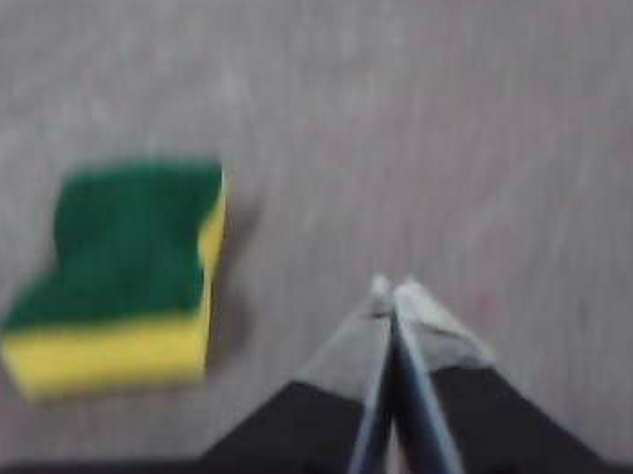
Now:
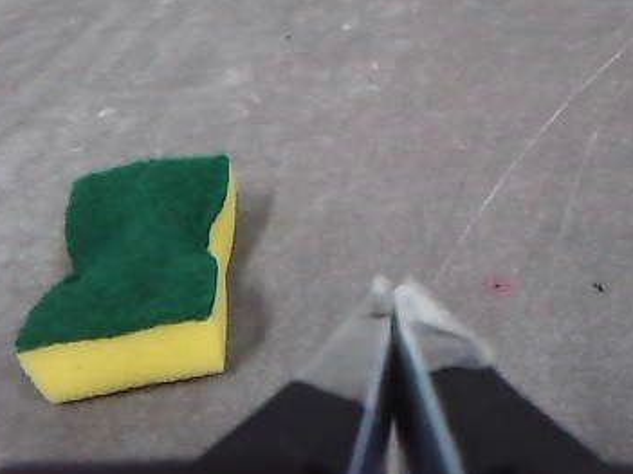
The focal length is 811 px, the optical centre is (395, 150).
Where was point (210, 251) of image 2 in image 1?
[197, 253]
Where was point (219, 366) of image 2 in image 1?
[199, 365]
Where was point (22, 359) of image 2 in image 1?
[1, 347]
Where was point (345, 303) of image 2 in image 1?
[331, 311]
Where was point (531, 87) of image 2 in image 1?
[525, 117]
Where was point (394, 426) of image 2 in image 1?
on the gripper
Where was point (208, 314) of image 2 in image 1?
[193, 314]
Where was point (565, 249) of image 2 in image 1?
[553, 274]
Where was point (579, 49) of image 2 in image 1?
[575, 85]
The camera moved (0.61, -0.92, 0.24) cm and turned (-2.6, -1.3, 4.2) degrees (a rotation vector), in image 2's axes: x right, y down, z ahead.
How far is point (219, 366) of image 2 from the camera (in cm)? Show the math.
Same point in image 1: (199, 365)
Lens distortion: small
With the camera's turn undone = (199, 365) rotated by (2.6, 1.3, -4.2) degrees = (235, 338)
Shift in y = 338 - 366 = -28 px
Pixels from centre = 338 - 150 = 188 px
Depth = (focal length * move down - pixels from centre * move ahead) / shift = (811 * (-0.92) - 188 * 0.24) / (-28) = (-746.12 - 45.12) / (-28) = -791.24 / (-28) = 28.3 cm
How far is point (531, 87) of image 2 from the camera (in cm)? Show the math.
Same point in image 1: (525, 117)
Lens distortion: small
With the camera's turn undone = (525, 117) rotated by (2.6, 1.3, -4.2) degrees = (540, 70)
Shift in y = 70 - 87 = -17 px
Pixels from centre = 70 - 150 = -80 px
Depth = (focal length * move down - pixels from centre * move ahead) / shift = (811 * (-0.92) - (-80) * 0.24) / (-17) = (-746.12 - (-19.2)) / (-17) = -726.92 / (-17) = 42.8 cm
